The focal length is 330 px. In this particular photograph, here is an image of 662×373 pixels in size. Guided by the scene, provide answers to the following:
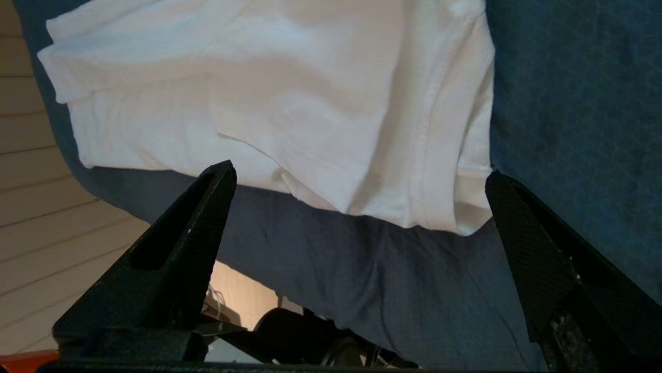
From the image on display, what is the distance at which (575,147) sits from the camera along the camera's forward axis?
0.620 ft

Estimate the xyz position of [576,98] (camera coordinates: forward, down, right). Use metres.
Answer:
(0.183, -0.050, 0.135)

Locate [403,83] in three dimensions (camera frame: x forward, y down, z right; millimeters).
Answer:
(206, -65, 44)

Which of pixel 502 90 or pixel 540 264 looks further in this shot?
pixel 502 90

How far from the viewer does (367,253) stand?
287 mm

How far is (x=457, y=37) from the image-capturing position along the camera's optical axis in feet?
0.604

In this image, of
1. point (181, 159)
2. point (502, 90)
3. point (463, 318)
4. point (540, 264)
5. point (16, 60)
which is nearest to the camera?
point (540, 264)

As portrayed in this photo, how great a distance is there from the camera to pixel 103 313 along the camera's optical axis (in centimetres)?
6.3

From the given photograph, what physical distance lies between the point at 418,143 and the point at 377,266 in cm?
11.9

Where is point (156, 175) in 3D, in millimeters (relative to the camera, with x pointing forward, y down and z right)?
(460, -18, -246)

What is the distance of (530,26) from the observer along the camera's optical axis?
0.184 meters

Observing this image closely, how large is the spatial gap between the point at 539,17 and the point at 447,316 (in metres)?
0.221

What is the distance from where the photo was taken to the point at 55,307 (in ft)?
4.307

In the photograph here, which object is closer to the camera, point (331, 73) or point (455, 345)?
point (331, 73)

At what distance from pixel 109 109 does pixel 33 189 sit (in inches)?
40.61

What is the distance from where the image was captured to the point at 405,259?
0.269 metres

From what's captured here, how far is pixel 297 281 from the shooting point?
0.362m

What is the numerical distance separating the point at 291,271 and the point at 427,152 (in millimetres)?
215

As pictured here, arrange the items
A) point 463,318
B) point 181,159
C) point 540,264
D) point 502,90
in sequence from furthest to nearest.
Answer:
point 181,159 > point 463,318 > point 502,90 > point 540,264

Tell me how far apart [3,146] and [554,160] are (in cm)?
152.3

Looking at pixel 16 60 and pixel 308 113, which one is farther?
pixel 16 60

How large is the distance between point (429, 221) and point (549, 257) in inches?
5.37

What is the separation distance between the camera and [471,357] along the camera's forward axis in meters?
0.273
